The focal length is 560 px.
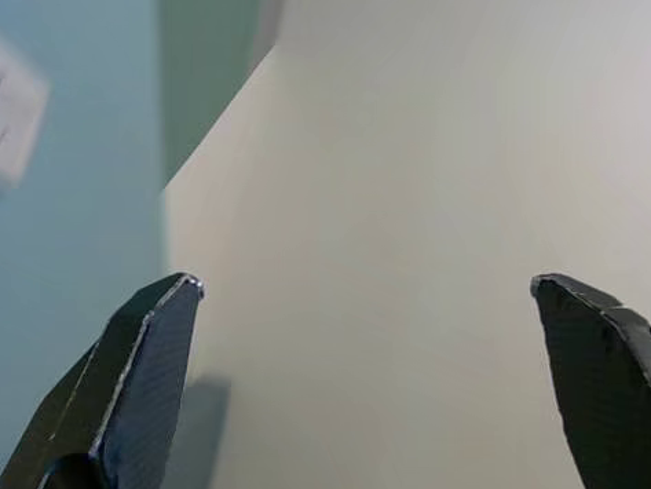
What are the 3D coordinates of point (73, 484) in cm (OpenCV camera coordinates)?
(-2.9, 2.8, 6.5)

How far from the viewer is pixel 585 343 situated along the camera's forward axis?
90 millimetres

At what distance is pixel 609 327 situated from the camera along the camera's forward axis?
0.084 metres

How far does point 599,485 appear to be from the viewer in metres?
0.084

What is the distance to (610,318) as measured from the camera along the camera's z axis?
84 millimetres

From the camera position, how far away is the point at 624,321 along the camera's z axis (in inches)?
3.30

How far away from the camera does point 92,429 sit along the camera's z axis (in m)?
0.068

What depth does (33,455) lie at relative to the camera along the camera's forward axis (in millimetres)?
66

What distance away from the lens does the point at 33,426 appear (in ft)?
0.230

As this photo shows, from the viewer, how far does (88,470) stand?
0.065 meters
